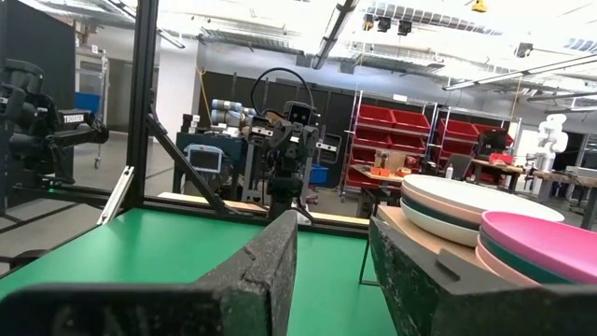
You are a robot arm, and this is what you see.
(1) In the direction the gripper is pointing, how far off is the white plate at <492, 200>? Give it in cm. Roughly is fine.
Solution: 25 cm ahead.
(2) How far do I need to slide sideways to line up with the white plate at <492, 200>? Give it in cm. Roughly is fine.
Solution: Close to 23 cm to the right.
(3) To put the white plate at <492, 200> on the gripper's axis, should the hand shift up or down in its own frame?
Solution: Move down.
